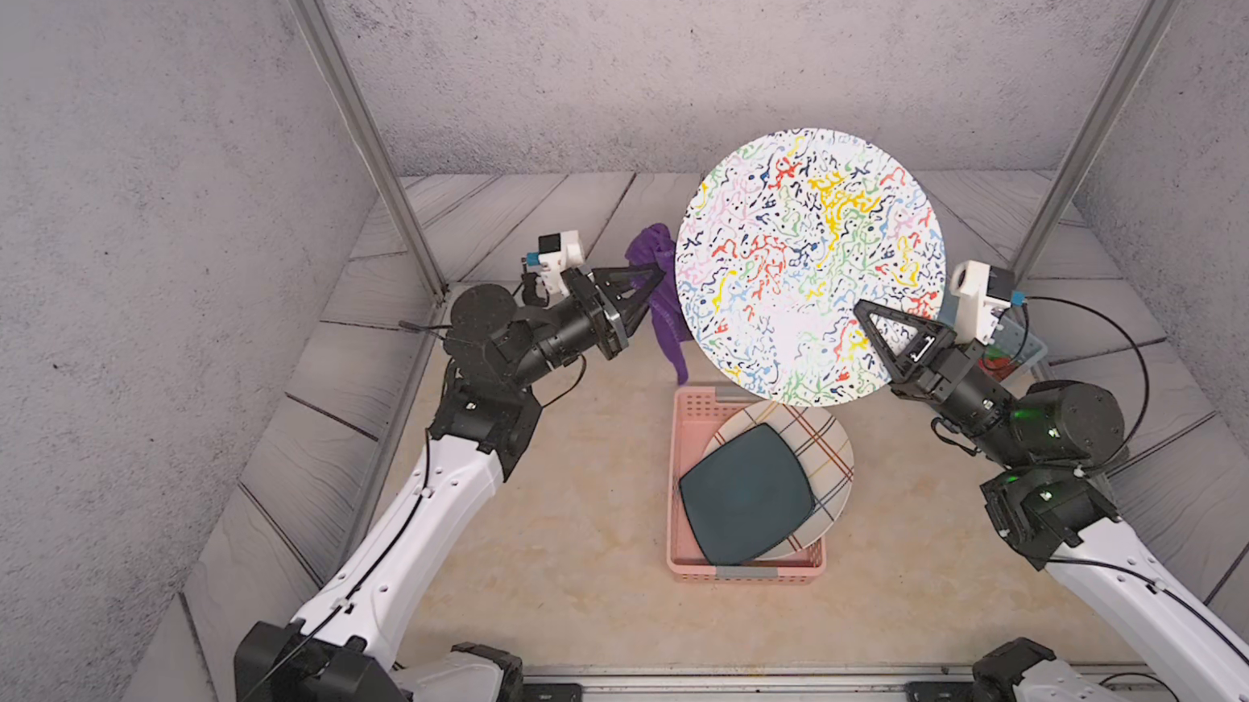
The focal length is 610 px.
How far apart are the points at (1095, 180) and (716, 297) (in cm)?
83.9
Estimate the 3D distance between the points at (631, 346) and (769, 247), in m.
0.194
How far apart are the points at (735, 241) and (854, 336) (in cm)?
14.1
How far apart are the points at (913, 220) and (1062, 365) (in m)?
0.750
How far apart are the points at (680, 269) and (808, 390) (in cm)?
16.1
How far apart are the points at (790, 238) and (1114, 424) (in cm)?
29.7
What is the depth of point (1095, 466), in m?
0.461
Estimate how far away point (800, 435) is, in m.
0.924
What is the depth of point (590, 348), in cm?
64.6
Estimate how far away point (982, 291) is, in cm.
55.3
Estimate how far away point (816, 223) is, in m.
0.560
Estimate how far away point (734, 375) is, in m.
0.545
